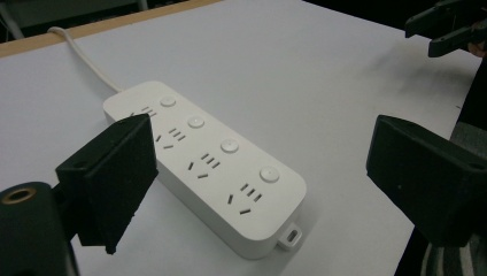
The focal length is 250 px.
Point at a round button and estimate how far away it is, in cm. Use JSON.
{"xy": [269, 174], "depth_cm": 19.1}
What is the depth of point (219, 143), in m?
0.214
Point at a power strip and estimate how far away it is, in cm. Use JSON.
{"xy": [240, 190], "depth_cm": 18.2}
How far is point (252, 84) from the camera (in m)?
0.340
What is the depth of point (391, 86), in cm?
35.9
